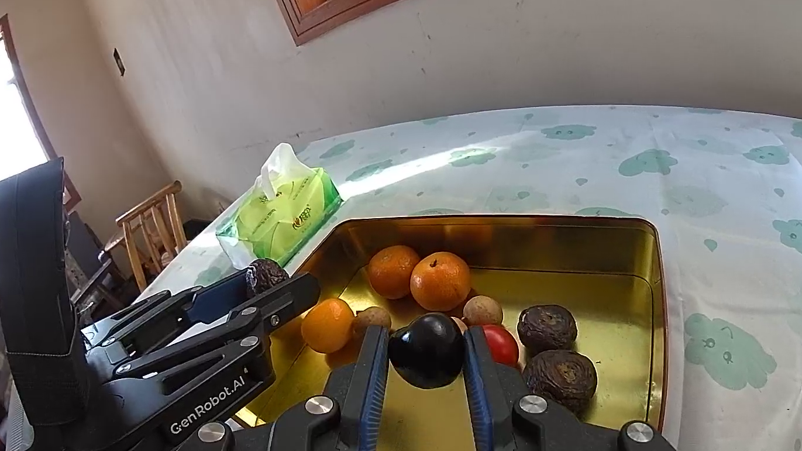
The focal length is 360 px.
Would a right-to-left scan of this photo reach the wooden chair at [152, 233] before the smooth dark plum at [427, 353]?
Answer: No.
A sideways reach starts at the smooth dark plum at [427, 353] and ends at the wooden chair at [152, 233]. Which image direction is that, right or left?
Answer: Left.
